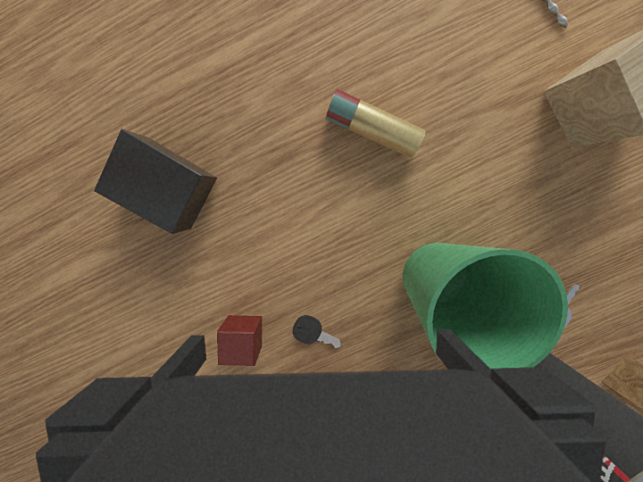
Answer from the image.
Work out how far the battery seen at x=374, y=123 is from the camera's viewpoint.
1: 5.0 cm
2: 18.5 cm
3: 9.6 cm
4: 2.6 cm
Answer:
2
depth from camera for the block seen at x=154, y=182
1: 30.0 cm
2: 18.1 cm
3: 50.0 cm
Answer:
2
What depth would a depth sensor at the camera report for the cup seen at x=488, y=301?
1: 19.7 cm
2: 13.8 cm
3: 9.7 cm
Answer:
1
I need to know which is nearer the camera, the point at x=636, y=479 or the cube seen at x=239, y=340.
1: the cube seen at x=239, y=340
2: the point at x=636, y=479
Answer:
2
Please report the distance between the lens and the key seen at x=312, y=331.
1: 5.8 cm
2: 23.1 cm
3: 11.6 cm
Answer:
2
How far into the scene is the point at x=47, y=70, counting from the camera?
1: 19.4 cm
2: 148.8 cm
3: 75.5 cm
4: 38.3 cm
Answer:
1
